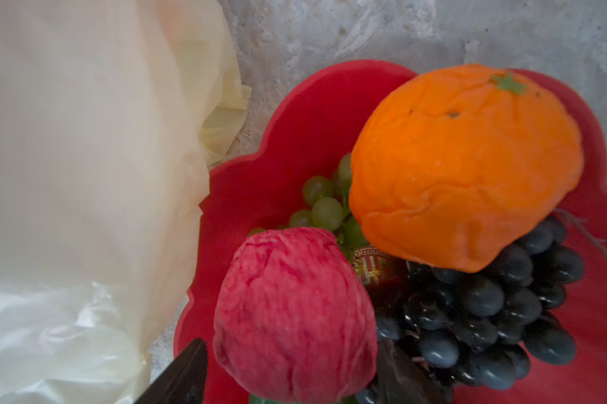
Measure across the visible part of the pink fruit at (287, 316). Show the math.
True size ~ 6.0 cm
Edge pixels: (214, 316), (374, 316)
Size in the image = 374 - 214 = 160 px
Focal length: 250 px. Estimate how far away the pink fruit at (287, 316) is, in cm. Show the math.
Distance from the camera = focal length * true size / size in the image = 250 * 6.0 / 160 = 9.4 cm
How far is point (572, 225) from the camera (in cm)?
12.9
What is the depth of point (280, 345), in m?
0.086
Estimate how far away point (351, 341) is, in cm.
8.7
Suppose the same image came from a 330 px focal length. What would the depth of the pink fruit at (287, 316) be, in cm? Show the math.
Distance from the camera = focal length * true size / size in the image = 330 * 6.0 / 160 = 12.4 cm
